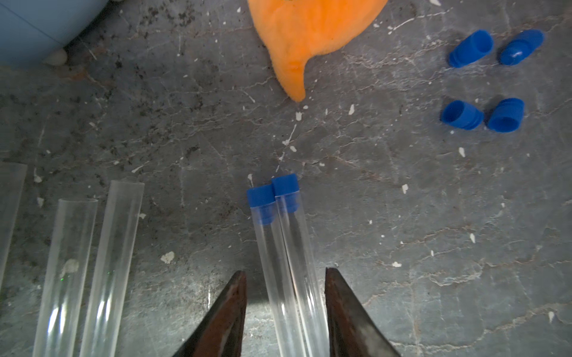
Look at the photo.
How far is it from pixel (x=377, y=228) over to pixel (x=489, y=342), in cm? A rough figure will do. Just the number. 11
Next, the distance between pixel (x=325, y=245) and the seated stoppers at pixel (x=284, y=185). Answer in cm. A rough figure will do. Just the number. 5
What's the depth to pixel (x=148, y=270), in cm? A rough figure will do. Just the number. 12
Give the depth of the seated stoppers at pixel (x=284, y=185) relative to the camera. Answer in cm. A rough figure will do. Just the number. 12
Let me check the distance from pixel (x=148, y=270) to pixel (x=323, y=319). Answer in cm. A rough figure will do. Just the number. 11
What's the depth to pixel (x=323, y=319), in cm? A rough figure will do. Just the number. 13
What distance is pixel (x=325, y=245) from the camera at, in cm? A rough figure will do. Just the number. 13
